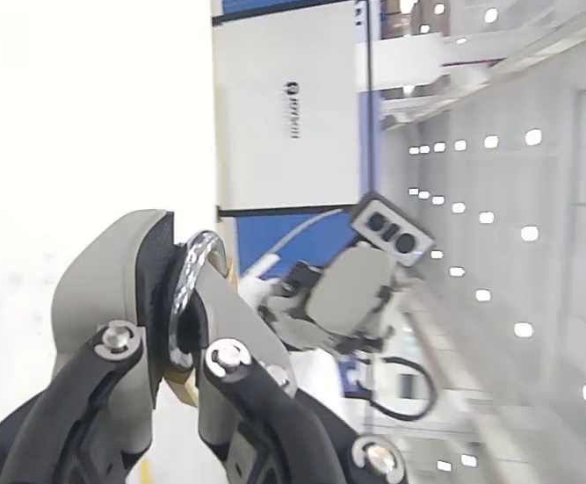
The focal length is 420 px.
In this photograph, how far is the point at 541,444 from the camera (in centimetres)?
500.7

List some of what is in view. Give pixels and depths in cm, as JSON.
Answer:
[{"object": "silver shackle", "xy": [191, 270], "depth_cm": 10.9}]

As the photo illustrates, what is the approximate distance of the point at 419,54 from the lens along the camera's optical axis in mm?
5930

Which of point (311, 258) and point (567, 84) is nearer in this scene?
point (311, 258)

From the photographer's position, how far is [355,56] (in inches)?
117.78

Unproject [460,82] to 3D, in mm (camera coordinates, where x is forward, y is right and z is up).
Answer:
(6313, 2202, 2139)

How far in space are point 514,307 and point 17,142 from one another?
250.93 inches

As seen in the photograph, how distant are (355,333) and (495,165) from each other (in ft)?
22.110

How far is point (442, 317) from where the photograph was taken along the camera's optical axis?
7.033 m

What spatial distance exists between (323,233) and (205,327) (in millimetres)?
3242

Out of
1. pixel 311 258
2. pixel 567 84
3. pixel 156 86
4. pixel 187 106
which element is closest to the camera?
pixel 156 86

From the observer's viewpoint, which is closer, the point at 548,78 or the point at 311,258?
the point at 311,258

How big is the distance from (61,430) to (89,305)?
26 millimetres

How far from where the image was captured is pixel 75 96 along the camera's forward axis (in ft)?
0.922

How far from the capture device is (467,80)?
20.579ft

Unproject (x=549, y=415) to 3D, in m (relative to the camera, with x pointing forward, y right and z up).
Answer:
(5.124, 2.731, -1.878)

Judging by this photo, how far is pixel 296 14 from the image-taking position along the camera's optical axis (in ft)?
9.667

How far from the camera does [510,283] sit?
5.985m
